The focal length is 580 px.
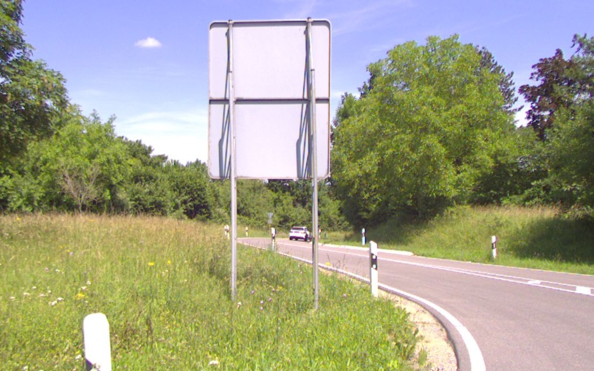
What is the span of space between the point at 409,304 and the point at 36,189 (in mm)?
39777

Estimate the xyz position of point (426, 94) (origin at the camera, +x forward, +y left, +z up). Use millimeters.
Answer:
(34338, -7231, 4980)

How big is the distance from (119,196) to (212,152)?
40441 mm

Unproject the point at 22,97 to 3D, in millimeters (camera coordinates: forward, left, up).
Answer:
(13620, 6774, 2123)

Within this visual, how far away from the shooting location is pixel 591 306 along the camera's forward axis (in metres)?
10.2

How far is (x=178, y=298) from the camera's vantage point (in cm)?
751

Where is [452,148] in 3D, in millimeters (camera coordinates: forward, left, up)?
(37041, -9386, 2201)

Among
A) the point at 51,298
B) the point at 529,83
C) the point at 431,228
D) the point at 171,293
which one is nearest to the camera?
the point at 51,298

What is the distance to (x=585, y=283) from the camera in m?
14.1

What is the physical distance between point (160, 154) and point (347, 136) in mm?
29042

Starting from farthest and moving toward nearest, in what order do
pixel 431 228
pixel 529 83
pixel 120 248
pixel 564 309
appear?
1. pixel 529 83
2. pixel 431 228
3. pixel 120 248
4. pixel 564 309

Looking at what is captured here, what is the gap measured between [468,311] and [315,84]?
164 inches

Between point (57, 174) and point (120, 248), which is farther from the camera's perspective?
point (57, 174)

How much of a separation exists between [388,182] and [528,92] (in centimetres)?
1769

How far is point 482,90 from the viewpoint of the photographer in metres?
35.0

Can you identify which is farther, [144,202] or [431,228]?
[144,202]

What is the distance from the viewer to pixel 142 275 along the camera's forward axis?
8479 millimetres

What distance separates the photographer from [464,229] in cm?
3138

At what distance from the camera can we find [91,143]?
42.7m

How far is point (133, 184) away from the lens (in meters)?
49.1

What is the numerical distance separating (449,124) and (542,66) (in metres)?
21.1

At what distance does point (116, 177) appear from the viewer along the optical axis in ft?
141

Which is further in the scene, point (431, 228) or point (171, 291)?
point (431, 228)
